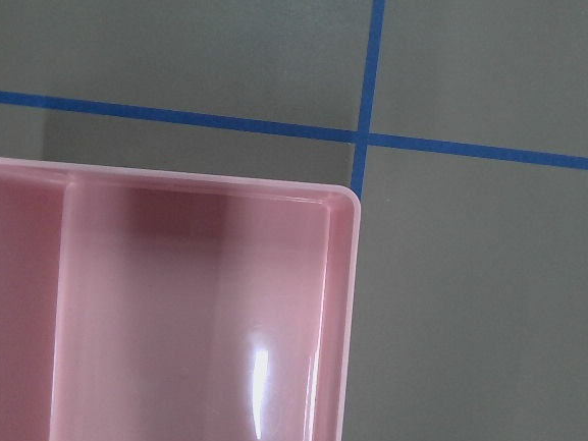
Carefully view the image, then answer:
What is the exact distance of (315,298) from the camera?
40.1 cm

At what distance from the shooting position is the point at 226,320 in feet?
1.318

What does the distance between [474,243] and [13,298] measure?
1.193ft

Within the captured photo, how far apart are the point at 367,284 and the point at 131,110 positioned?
9.73 inches

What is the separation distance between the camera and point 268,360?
0.403 meters

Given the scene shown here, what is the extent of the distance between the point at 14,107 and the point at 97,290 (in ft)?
0.553

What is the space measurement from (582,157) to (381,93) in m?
0.180

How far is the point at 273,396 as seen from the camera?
0.404 metres

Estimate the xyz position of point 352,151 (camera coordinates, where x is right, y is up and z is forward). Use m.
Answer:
(0.049, 0.059, 0.397)

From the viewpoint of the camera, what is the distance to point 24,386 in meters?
0.370

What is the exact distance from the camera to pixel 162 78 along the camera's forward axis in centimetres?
39.6

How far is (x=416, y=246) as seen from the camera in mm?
400

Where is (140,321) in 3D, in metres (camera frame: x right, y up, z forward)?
(-0.130, -0.085, 0.402)

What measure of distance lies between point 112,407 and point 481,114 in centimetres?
40.0

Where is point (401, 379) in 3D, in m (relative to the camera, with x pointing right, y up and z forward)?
(0.092, -0.137, 0.405)

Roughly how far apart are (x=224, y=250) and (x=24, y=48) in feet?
0.777

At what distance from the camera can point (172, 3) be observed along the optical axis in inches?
15.49

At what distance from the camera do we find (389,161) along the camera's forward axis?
39.7 centimetres
